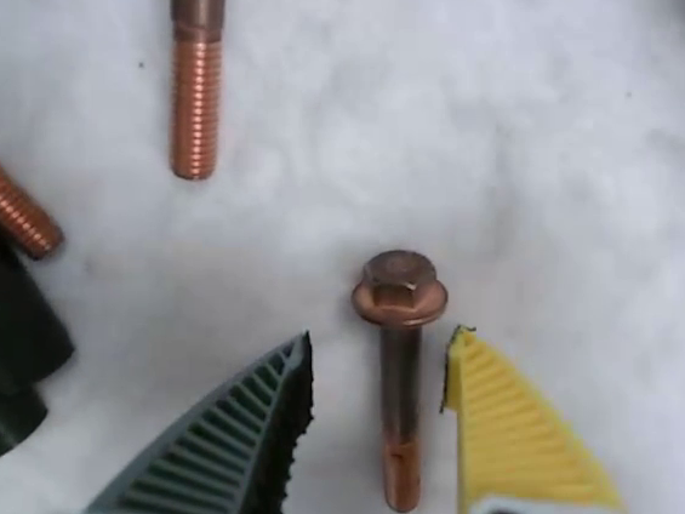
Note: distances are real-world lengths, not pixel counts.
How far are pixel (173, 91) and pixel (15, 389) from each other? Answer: about 8.3 cm
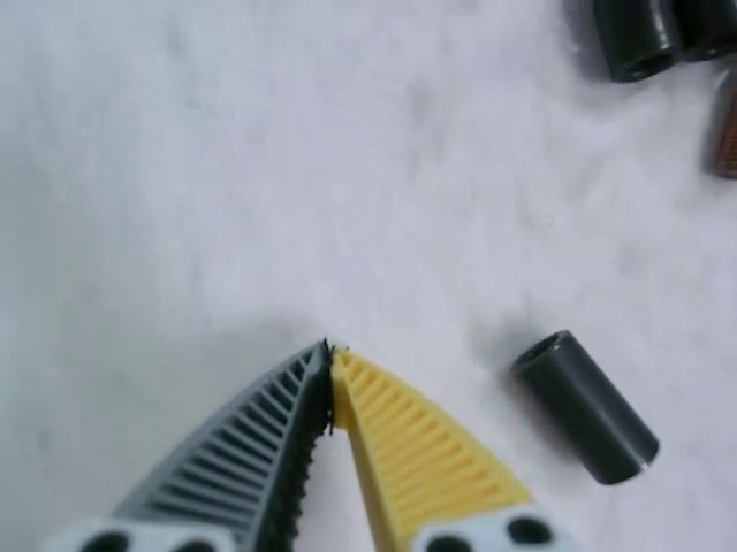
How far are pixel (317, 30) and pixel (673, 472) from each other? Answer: about 15.3 cm
